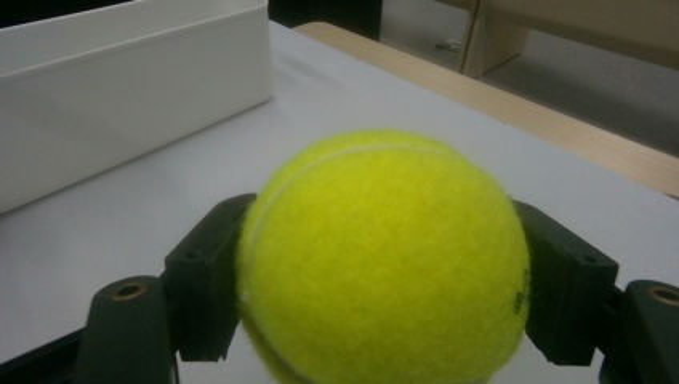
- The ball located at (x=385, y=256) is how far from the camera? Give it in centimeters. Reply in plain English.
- From the viewpoint of this photo, the ball located at (x=385, y=256) is 6.8 centimetres away.
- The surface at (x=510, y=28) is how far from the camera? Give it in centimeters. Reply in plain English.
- From the viewpoint of this photo, the surface at (x=510, y=28) is 176.5 centimetres away.
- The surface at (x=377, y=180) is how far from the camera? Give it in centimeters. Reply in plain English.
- From the viewpoint of this photo, the surface at (x=377, y=180) is 7.3 centimetres away.
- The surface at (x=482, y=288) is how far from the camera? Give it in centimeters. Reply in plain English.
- From the viewpoint of this photo, the surface at (x=482, y=288) is 7.0 centimetres away.
